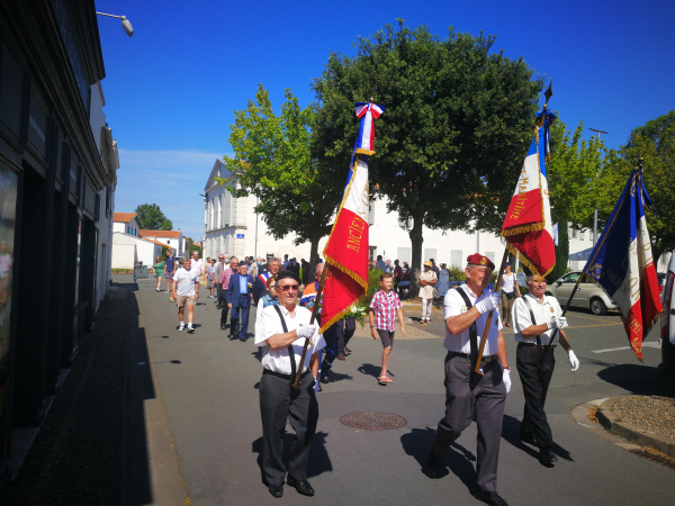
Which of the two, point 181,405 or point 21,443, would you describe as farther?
point 181,405

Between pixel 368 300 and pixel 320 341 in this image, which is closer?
pixel 320 341

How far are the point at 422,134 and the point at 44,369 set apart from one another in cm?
1419

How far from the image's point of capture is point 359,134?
4.14 m

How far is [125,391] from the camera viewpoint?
679 centimetres

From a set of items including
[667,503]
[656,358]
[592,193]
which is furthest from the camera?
[592,193]

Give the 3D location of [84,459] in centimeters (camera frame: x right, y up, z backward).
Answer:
(-232, -190, -450)

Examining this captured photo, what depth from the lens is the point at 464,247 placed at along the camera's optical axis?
47281 millimetres

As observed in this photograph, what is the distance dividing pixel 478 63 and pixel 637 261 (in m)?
14.4

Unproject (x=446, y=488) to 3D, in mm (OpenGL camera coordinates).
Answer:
(933, -2026, -4207)

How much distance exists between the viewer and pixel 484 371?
4.18 m

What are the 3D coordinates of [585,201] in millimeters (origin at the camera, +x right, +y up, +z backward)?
(13774, 2842, -27172)

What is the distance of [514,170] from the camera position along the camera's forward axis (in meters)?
18.4

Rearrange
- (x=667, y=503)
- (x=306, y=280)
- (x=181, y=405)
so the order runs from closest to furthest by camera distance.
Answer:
(x=667, y=503)
(x=181, y=405)
(x=306, y=280)

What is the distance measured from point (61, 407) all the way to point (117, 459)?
6.18ft

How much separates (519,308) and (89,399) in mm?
5427

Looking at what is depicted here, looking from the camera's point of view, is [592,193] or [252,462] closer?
[252,462]

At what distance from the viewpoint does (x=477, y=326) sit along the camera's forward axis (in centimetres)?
428

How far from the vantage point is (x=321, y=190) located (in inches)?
956

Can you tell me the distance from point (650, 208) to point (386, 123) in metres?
13.1

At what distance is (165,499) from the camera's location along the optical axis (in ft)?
13.0

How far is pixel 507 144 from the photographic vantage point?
56.0 ft

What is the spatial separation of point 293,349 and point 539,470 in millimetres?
2674
